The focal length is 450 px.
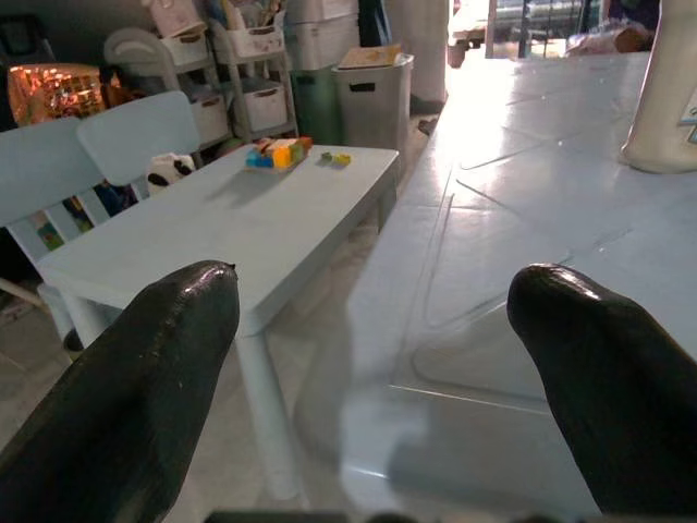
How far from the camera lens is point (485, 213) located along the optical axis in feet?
0.817

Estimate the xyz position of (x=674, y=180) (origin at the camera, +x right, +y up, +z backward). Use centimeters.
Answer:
(19.6, 4.9, -26.9)

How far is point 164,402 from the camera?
0.212ft

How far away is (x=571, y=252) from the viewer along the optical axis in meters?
0.207

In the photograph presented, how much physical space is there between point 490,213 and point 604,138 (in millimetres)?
177

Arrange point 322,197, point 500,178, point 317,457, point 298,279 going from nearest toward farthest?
point 317,457 < point 500,178 < point 298,279 < point 322,197

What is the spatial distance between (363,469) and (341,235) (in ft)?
2.303

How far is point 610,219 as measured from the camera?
0.234 m

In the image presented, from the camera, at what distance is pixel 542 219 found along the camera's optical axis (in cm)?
23.8

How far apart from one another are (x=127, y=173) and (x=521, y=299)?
1.179 metres

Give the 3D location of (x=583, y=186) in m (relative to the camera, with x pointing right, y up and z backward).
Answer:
(0.142, 0.046, -0.272)

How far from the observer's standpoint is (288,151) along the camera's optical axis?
1051 millimetres

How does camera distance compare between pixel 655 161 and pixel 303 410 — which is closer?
pixel 303 410

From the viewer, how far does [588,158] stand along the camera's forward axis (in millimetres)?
314

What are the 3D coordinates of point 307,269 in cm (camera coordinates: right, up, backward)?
(-7.4, -1.4, -71.8)

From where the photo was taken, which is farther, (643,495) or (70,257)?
(70,257)

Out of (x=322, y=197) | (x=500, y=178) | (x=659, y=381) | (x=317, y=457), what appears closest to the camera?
(x=659, y=381)

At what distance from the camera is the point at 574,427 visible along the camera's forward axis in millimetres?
79

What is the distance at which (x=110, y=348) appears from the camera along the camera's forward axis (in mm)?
65

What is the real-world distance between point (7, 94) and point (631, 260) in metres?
1.771

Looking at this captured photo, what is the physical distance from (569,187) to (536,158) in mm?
59

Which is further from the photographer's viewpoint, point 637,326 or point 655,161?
point 655,161
